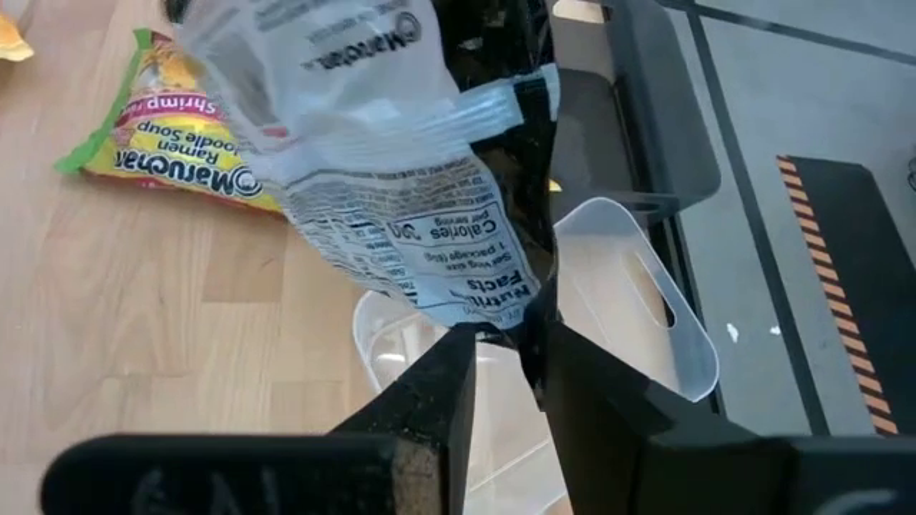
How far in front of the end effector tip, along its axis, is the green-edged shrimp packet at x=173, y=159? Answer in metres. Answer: I'd say 0.195m.
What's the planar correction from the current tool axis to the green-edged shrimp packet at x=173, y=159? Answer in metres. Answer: Go 0.188m to the left and 0.015m up.
